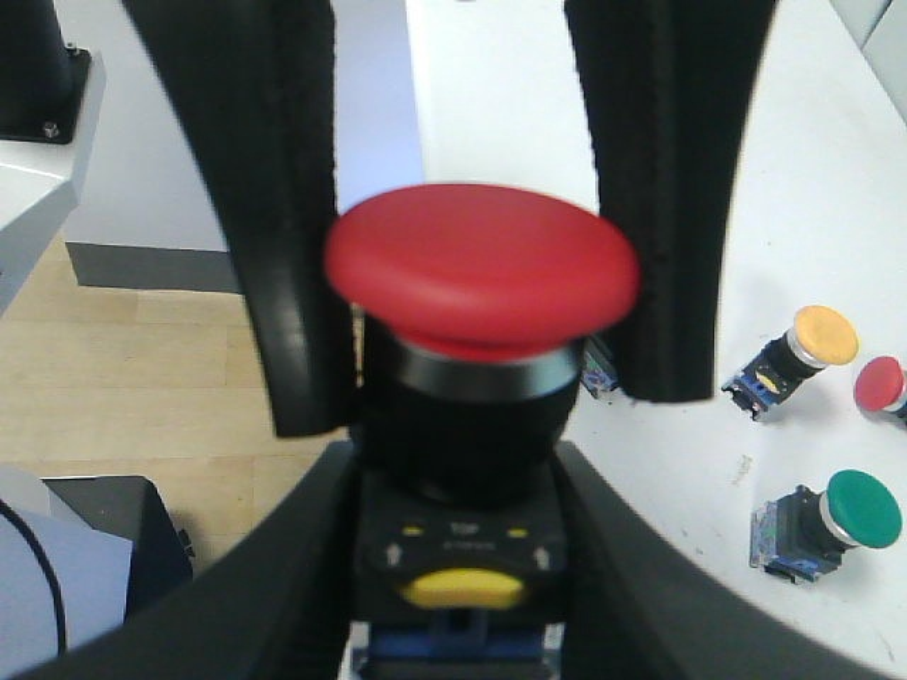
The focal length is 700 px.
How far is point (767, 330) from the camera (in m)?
0.48
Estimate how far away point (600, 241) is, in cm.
8.8
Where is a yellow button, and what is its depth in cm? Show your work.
Pixel: (451, 588)
Endpoints: (403, 588), (523, 588)
Span in the image = 523 - 403 = 120 px
Physical span ~ 1.5 cm
Depth = focal length * physical span / span in the image = 700 * 1.5 / 120 = 8.8 cm
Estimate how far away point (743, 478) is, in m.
0.43
